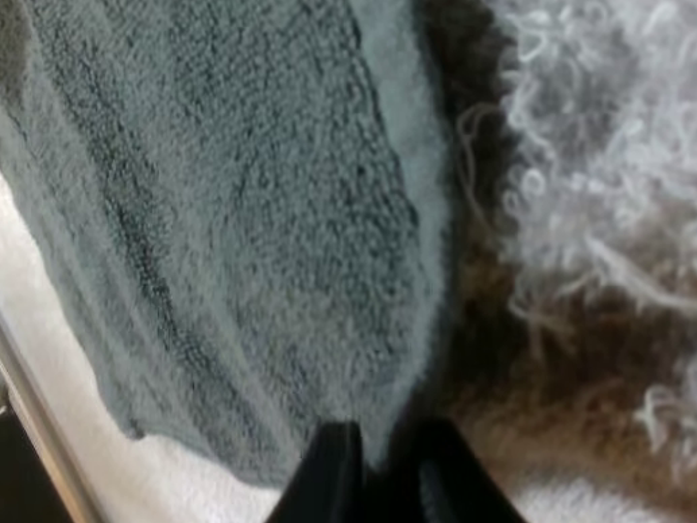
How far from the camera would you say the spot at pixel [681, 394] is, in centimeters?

9.4 centimeters.

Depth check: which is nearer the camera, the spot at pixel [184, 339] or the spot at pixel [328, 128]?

The spot at pixel [328, 128].

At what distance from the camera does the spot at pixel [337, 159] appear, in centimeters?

12.2 centimeters.

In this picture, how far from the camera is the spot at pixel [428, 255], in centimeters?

11.3 centimeters.

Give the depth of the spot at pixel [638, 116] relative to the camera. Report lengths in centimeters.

8.2 centimeters.

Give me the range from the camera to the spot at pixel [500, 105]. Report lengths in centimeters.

9.4 centimeters.

